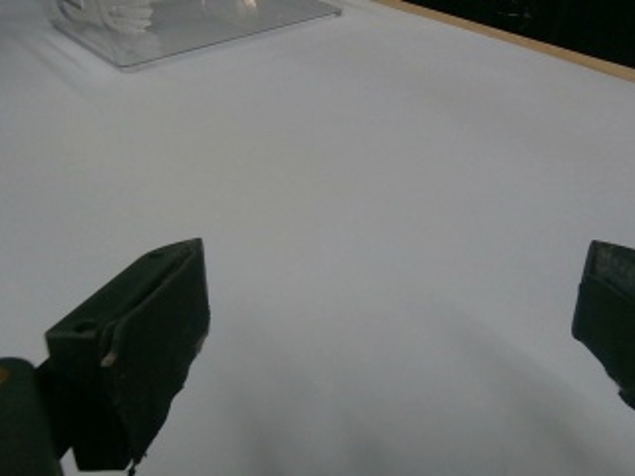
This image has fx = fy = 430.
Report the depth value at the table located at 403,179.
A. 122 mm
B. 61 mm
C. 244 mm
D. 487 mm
C
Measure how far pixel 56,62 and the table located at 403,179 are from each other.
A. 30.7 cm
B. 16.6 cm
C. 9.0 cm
A
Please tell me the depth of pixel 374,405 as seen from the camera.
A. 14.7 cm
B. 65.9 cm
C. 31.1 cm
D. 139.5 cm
A
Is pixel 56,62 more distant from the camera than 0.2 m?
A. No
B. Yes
B
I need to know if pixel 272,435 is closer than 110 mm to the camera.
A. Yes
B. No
B
